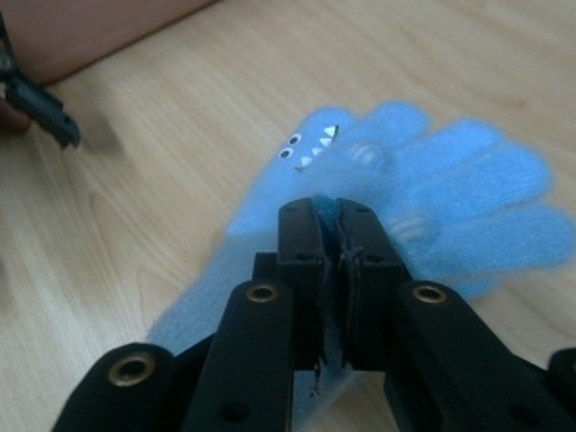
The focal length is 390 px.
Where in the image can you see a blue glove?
[443, 204]

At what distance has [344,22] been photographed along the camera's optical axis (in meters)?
0.27

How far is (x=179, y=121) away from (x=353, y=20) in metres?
0.14

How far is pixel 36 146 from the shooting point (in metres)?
0.24

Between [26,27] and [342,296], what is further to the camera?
[26,27]

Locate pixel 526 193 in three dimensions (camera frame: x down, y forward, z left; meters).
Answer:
(-0.011, 0.190, -0.116)

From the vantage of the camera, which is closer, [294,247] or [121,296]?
[294,247]

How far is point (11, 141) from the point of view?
0.24 metres

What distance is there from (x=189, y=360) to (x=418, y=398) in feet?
0.13

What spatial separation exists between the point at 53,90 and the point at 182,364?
0.27 m

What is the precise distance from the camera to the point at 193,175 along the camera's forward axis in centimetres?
21.9

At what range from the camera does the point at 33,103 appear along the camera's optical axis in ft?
0.63

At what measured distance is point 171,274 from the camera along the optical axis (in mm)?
191

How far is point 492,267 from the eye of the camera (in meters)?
0.18

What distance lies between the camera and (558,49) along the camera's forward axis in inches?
9.60

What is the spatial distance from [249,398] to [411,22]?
281mm

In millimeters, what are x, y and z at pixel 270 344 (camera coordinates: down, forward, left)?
(20, 60, 3)
